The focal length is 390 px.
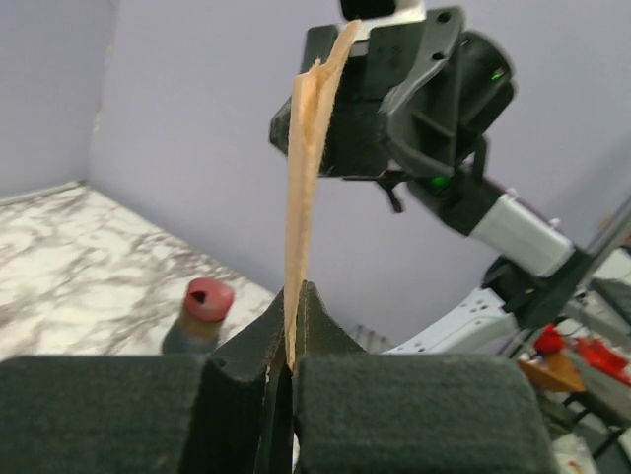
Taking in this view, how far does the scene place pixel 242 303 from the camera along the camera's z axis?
0.800 metres

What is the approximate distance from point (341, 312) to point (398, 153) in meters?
0.732

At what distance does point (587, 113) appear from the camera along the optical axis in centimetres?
63.6

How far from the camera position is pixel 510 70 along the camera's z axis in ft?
1.010

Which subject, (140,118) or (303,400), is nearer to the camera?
(303,400)

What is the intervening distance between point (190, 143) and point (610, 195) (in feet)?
2.699

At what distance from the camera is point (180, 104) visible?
824 millimetres

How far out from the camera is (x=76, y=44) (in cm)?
73.9

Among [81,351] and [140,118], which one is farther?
[140,118]

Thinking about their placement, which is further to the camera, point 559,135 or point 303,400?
point 559,135

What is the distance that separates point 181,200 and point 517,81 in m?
0.725

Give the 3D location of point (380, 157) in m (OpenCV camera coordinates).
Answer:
(0.039, -0.054, 0.246)

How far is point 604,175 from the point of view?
65.8 centimetres

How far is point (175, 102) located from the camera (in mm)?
826

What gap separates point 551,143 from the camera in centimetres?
66.5

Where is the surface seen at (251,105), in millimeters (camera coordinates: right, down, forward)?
(-136, -278, 785)

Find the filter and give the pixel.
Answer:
[306,178]

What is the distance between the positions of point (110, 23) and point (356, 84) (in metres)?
0.780
